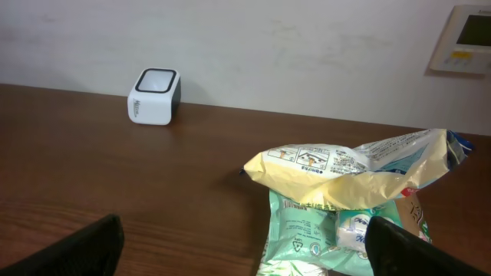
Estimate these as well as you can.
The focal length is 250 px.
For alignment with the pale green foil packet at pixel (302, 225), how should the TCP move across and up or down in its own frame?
5.7cm right, then 10.9cm down
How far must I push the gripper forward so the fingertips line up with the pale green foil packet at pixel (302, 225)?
11.4cm
